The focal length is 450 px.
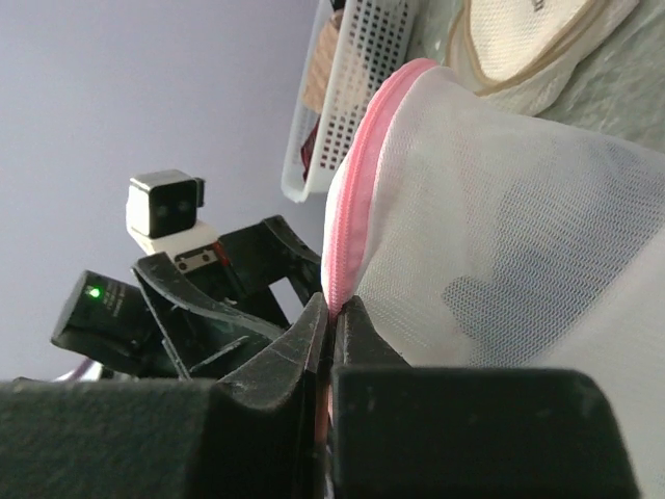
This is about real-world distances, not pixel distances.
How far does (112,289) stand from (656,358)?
34.5 centimetres

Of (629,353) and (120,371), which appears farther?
(120,371)

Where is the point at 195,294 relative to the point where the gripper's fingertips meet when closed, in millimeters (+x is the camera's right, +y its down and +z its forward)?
(-85, 9, 128)

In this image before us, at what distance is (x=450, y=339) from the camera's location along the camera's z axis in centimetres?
13.8

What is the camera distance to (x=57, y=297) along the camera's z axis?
2.563 ft

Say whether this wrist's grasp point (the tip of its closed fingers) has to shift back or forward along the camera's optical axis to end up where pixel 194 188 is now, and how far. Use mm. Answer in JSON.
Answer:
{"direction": "forward", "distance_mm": 189}

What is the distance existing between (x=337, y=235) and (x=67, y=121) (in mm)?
790

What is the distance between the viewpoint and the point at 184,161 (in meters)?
0.800

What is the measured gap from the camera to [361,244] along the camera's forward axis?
129mm

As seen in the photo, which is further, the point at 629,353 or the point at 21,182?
the point at 21,182

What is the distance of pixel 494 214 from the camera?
0.140 meters

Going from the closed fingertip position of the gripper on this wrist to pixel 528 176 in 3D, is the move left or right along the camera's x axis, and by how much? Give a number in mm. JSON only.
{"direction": "right", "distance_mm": 61}

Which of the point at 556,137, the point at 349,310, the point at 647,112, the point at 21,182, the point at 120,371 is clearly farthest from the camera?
the point at 21,182

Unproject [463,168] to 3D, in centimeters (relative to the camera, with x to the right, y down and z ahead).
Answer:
(4.2, -2.5, 14.0)

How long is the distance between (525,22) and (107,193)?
69.3 centimetres

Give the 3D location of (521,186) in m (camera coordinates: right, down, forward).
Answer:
(0.061, -0.020, 0.141)

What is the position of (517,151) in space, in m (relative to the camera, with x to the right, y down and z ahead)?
(0.061, -0.032, 0.145)

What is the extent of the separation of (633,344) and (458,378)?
0.450ft

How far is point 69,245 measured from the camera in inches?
30.39

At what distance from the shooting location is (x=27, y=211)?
0.754 meters

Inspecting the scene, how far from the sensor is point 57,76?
2.447 feet

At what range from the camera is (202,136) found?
0.805 m

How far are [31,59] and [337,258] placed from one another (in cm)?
83.3

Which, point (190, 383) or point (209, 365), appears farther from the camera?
point (209, 365)

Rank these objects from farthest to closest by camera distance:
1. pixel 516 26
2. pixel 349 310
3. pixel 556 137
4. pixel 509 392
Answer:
pixel 516 26
pixel 556 137
pixel 349 310
pixel 509 392

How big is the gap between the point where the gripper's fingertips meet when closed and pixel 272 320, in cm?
20.9

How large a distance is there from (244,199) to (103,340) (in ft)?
1.671
